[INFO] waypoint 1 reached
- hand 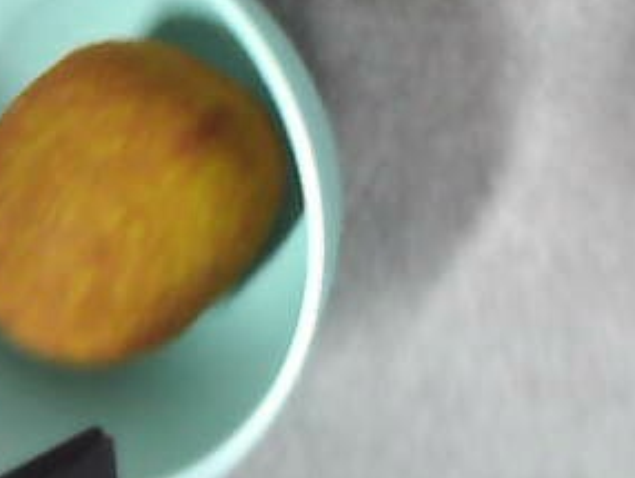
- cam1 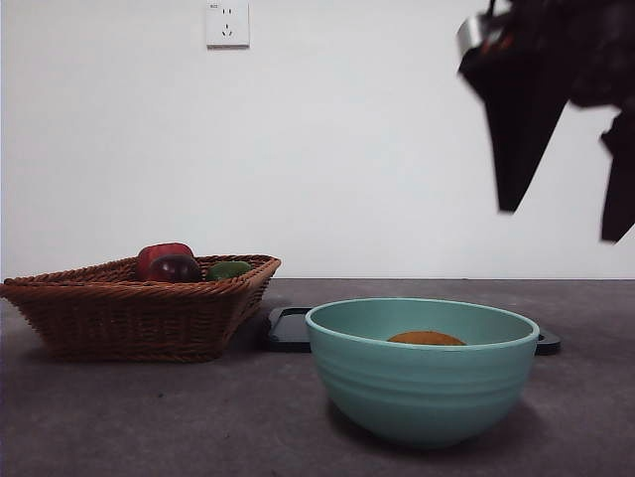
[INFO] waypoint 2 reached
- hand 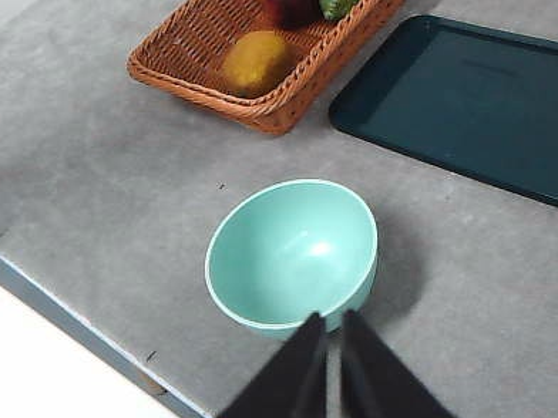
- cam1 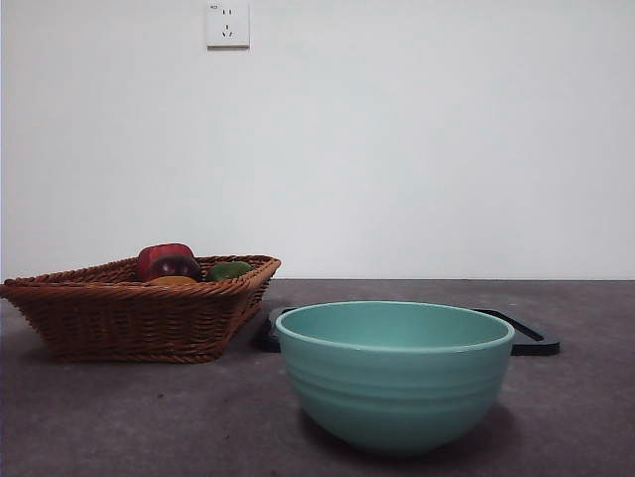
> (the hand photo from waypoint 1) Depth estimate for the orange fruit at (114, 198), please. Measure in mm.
The orange fruit at (114, 198) appears at a camera distance of 203 millimeters.
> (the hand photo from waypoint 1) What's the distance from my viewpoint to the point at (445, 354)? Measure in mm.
Seen from the camera, the point at (445, 354) lies at a depth of 236 millimeters.
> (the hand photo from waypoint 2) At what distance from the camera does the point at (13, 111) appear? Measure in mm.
The point at (13, 111) has a depth from the camera of 734 millimeters.
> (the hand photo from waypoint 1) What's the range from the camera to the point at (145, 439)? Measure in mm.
Measured from the camera, the point at (145, 439) is 218 millimeters away.
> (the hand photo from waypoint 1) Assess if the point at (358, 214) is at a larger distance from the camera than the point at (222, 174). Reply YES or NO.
YES
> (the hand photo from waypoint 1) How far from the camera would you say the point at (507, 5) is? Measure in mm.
Relative to the camera, the point at (507, 5) sits at a depth of 213 millimeters.
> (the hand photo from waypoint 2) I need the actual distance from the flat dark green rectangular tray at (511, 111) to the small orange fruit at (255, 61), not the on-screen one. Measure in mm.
A straight line from the flat dark green rectangular tray at (511, 111) to the small orange fruit at (255, 61) would be 228 millimeters long.
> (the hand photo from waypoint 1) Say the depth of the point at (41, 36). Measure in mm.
The depth of the point at (41, 36) is 251 millimeters.
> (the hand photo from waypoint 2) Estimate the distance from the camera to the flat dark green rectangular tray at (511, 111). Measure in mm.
The estimated depth of the flat dark green rectangular tray at (511, 111) from the camera is 512 millimeters.
